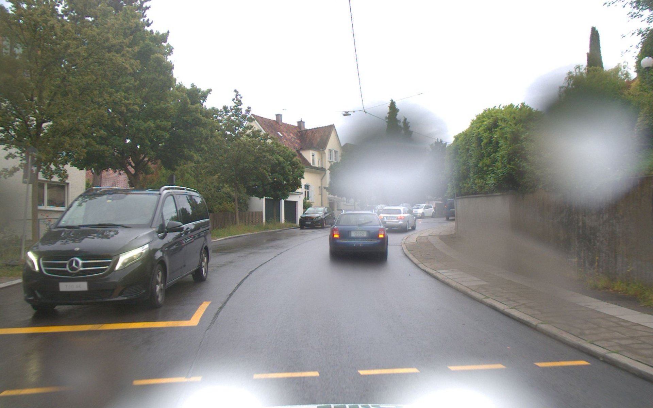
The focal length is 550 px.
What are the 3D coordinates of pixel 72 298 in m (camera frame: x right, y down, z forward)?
(-3.62, 1.30, 7.66)

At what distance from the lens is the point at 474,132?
16469mm

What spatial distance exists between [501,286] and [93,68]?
493 inches

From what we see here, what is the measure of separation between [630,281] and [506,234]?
19.2 ft

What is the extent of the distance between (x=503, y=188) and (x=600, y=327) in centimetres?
814

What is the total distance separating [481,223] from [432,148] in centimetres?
5072

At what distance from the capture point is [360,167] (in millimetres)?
51062

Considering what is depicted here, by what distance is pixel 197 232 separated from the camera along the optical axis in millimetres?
10795

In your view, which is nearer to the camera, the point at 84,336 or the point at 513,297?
the point at 84,336

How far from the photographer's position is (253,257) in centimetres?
1742

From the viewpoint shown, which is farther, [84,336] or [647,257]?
[647,257]

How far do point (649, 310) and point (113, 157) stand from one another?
54.8 feet

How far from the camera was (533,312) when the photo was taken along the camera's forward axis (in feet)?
25.6

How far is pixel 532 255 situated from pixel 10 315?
20.5m

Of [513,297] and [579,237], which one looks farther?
[579,237]

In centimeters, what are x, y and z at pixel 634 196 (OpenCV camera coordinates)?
(507, -8, 918)

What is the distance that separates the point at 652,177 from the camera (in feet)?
28.7

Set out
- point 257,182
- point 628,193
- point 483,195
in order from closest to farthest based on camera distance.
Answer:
1. point 628,193
2. point 483,195
3. point 257,182

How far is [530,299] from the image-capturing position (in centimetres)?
870

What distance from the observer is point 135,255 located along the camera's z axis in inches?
309

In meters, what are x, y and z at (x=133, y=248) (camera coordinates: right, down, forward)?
(-2.86, 0.65, 7.90)

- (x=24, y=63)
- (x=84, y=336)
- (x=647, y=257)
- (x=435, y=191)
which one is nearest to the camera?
(x=84, y=336)

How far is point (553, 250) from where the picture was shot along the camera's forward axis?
12.1 m
